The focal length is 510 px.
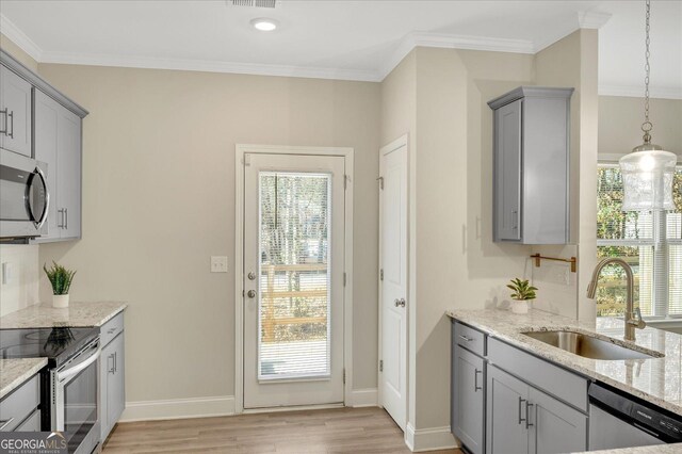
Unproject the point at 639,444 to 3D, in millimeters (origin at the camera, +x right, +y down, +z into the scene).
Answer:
(1057, 771, 1805)

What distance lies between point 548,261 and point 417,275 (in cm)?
86

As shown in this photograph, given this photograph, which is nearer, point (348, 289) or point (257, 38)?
point (257, 38)

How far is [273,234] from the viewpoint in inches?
160

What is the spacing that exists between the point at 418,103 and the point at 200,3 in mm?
1477

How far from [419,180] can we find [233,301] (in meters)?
1.74

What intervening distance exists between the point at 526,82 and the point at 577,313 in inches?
63.7

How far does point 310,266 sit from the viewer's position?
162 inches

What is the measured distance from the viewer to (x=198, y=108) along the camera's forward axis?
3971 mm

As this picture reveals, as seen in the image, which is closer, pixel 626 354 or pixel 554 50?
pixel 626 354

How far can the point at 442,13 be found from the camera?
3.06 m

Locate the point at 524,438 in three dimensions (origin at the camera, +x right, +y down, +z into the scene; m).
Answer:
(0.93, 1.07, 2.57)

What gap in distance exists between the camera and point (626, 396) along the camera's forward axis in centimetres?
189

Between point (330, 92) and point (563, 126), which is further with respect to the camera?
point (330, 92)

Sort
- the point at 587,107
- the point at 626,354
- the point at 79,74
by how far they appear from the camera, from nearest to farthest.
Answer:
the point at 626,354, the point at 587,107, the point at 79,74

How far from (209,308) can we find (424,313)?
5.53ft

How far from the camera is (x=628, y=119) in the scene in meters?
4.70

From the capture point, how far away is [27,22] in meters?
3.20

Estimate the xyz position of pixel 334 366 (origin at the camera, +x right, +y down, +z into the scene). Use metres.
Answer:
(-0.06, 1.13, 4.15)

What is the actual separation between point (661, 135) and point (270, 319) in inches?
156

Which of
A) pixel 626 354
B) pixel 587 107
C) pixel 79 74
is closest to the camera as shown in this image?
pixel 626 354

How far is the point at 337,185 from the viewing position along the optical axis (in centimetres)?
416

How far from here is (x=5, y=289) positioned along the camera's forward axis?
127 inches
